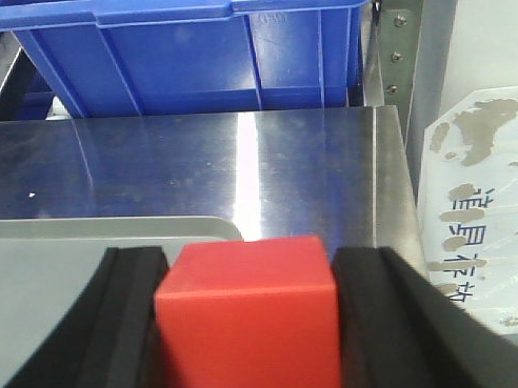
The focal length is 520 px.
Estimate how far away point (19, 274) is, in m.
0.43
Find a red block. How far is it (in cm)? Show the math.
Pixel: (248, 312)
Endpoints: (162, 333), (338, 323)
Span in pixels = sqrt((338 - 162)**2 + (333 - 323)**2) = 176 px
Physical span ~ 3.2 cm
Depth = focal length * physical span / span in pixels = 520 * 3.2 / 176 = 9.5 cm
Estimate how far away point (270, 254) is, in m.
0.11
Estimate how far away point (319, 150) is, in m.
0.50
